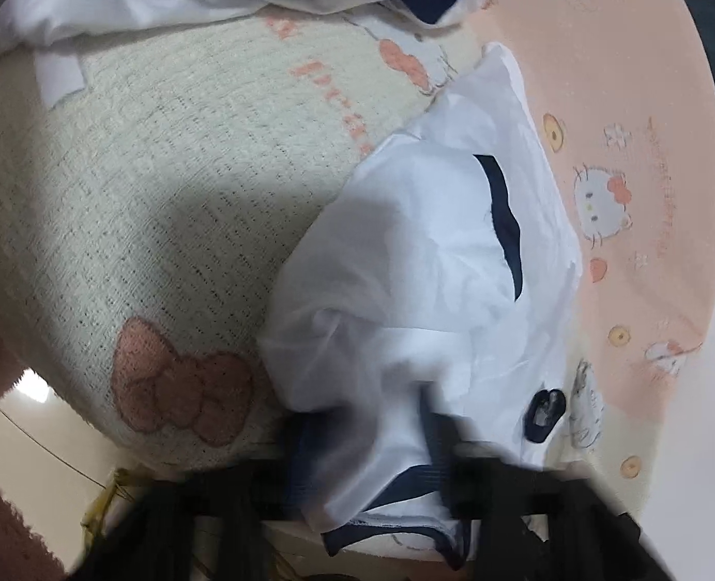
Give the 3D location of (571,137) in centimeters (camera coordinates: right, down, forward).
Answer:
(36.9, -27.7, 42.0)

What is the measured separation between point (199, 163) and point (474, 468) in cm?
13.3

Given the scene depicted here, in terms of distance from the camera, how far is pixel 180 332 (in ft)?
0.317

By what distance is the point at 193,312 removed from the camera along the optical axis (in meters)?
0.100

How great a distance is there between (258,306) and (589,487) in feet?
0.400

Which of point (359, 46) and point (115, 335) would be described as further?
point (359, 46)

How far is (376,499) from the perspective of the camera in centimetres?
8.5

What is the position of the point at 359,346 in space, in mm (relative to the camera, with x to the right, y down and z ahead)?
(1, 18, 103)

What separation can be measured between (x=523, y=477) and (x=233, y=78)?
175 mm

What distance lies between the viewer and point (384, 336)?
0.349 ft

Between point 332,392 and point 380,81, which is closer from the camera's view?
point 332,392

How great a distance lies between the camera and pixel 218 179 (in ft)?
0.352

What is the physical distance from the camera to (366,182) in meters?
0.143

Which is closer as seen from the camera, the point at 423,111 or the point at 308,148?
the point at 308,148

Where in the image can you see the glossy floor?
(29, 442)

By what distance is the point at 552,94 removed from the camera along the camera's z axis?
0.382m

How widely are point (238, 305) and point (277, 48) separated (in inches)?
4.98

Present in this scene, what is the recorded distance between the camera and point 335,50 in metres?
0.145
